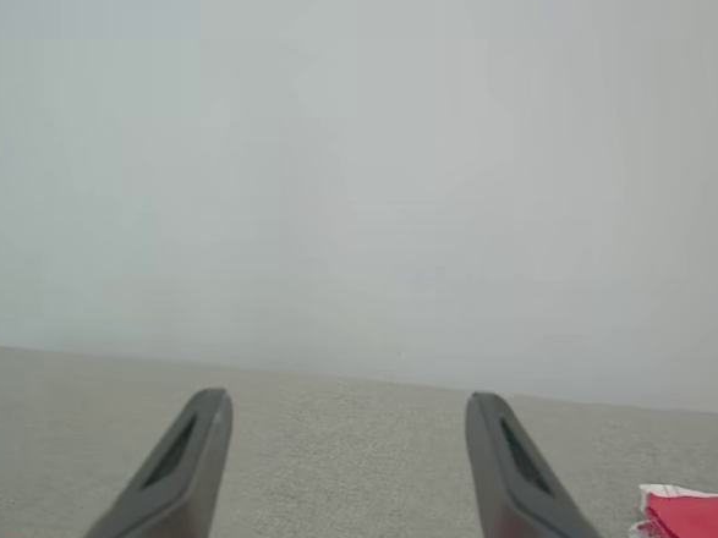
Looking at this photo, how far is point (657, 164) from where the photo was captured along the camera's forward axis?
59.9 centimetres

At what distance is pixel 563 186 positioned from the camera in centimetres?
63.2

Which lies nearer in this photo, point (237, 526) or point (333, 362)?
point (237, 526)

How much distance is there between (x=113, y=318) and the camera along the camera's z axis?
2.852ft

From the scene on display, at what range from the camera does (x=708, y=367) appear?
0.660m

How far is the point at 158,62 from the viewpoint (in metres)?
0.696

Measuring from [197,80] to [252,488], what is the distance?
497 mm

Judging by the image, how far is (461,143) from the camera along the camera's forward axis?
643mm

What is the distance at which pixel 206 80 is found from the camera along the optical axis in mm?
686

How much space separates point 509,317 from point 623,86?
272 millimetres

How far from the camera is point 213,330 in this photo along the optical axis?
2.725 feet

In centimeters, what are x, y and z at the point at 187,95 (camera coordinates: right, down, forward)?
(-19.3, -19.4, 69.6)

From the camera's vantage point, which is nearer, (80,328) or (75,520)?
(75,520)

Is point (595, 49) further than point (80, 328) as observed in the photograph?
No

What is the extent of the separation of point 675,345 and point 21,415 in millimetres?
652

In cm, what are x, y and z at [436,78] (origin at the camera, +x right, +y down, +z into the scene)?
(7.9, -19.1, 62.9)

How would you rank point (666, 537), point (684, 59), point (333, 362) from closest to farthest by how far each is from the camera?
point (666, 537)
point (684, 59)
point (333, 362)

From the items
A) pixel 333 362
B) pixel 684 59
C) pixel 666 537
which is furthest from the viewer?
pixel 333 362

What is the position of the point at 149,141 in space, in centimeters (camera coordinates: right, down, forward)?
(-24.1, -14.6, 70.6)

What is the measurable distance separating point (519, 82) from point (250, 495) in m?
0.470

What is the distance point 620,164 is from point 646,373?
248 mm

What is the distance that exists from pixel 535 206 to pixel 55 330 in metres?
0.717

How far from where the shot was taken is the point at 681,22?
0.552 meters
